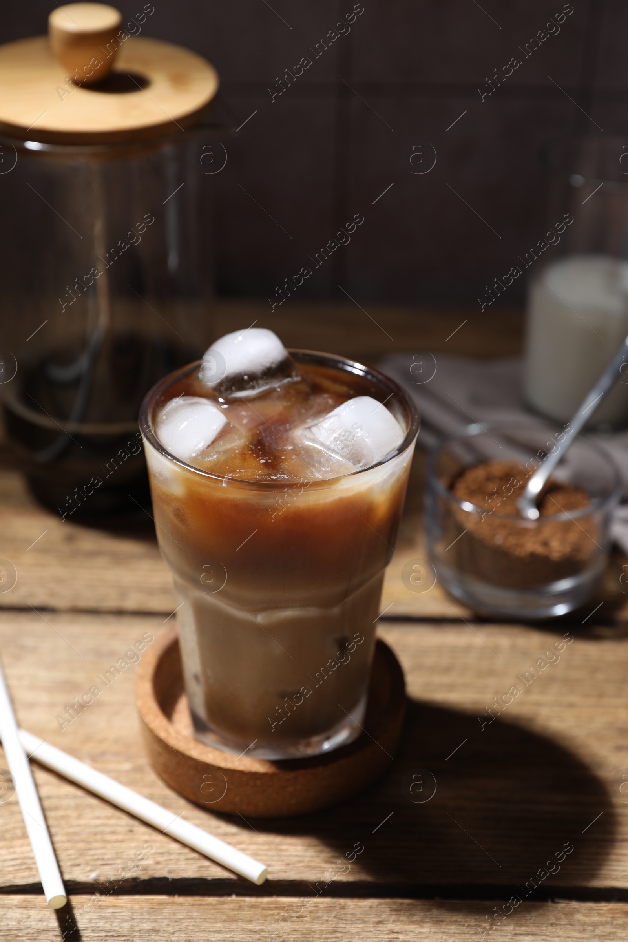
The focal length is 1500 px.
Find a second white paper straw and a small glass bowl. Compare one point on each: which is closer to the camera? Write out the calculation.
Second white paper straw: pixel (142, 808), depth ≈ 50.9 cm
Small glass bowl: pixel (516, 543), depth ≈ 60.5 cm
Comparison: 50.9 < 60.5
Closer: second white paper straw
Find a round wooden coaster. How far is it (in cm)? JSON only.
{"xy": [254, 773], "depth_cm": 50.3}
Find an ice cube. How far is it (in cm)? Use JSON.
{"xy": [357, 432], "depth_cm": 48.0}
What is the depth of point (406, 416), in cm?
49.6
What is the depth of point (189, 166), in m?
0.647
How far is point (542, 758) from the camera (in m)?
0.541
